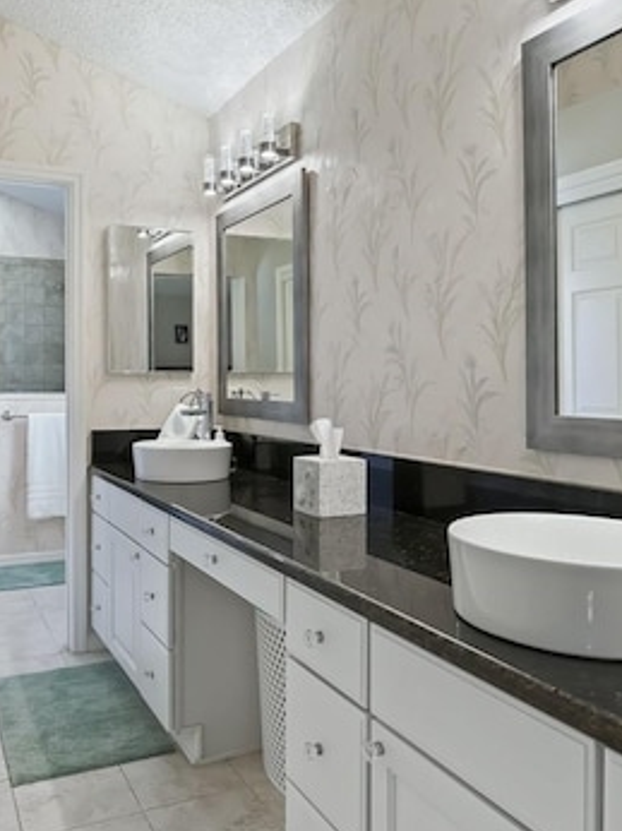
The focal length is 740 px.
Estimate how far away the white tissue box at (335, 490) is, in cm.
193.7
